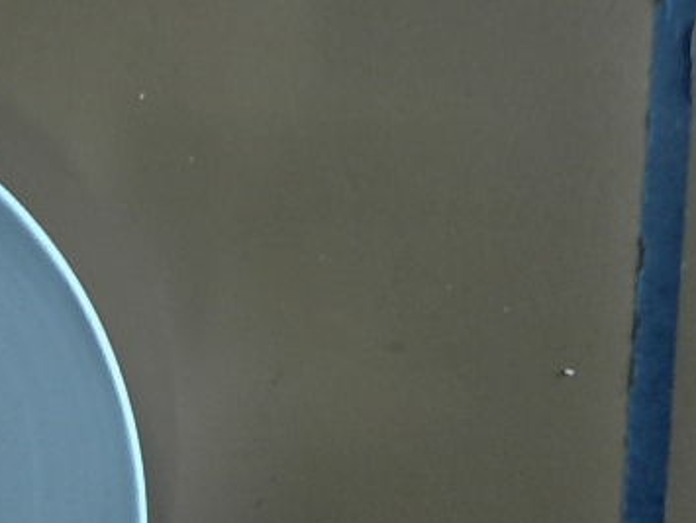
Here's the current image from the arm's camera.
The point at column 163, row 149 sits 25.6 centimetres from the camera.
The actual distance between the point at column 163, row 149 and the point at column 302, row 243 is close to 4.9 centimetres.
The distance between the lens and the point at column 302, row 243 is 25.7 centimetres.
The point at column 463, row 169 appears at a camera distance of 25.4 centimetres.
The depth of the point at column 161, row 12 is 25.4 centimetres.
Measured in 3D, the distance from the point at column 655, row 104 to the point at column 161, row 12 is 13.8 centimetres.
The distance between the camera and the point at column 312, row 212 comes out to 25.6 centimetres.
